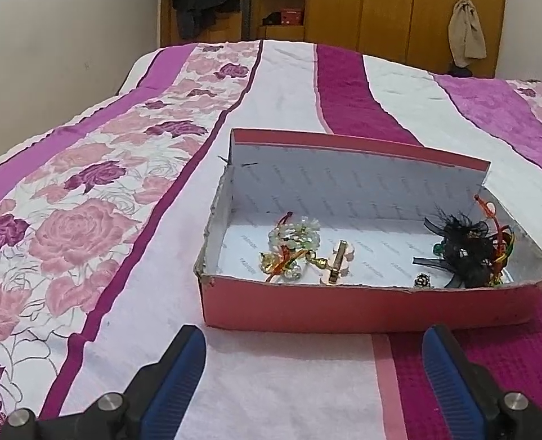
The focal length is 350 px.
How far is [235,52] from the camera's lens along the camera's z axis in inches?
45.67

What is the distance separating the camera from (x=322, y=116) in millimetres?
730

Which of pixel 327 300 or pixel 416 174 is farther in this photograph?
pixel 416 174

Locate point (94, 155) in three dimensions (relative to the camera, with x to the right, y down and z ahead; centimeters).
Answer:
(-27.9, -10.3, 48.7)

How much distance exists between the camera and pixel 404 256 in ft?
0.97

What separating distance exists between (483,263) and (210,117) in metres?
0.57

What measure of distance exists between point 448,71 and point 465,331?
107.80 inches

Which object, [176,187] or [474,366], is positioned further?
[176,187]

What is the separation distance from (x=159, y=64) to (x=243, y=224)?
3.386ft

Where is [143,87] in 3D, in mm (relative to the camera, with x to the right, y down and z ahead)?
(-411, -422, 994)

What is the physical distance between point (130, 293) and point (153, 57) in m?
1.17

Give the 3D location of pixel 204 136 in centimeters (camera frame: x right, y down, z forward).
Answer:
(-11.2, -13.9, 55.9)

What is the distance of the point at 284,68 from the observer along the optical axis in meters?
1.08

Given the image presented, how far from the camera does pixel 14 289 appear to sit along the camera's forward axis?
0.24m

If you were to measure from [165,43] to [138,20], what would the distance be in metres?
0.51

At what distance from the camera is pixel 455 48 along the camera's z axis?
7.053 feet

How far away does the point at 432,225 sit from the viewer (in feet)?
1.13

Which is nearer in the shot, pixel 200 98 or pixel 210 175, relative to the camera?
pixel 210 175

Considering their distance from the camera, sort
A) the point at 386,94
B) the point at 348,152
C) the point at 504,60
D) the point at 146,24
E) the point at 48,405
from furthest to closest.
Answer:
the point at 146,24
the point at 504,60
the point at 386,94
the point at 348,152
the point at 48,405

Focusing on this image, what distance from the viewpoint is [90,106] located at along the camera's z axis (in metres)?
2.05

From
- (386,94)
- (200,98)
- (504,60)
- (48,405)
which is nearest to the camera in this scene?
(48,405)

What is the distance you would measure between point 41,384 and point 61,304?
0.08m

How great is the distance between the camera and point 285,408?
174 millimetres
